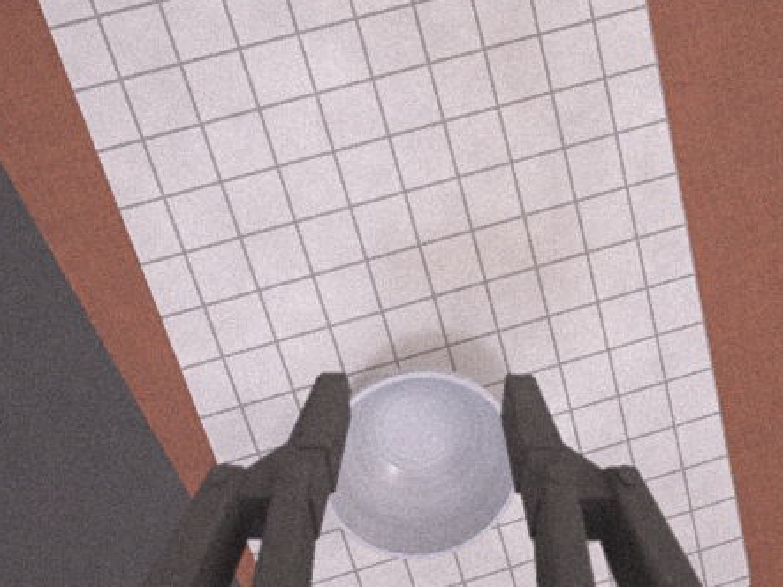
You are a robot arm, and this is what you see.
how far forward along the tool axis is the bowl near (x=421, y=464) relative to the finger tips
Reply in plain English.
Only counting the approach direction, the bowl near (x=421, y=464) is forward of the fingertip plane by 9.9 centimetres.
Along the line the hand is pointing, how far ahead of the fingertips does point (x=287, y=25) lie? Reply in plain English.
Point (x=287, y=25) lies ahead of the gripper tips, along the gripper axis, by 18.1 centimetres.
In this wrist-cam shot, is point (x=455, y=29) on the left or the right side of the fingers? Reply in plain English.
Aligning the TCP with point (x=455, y=29) requires a shift to the right.
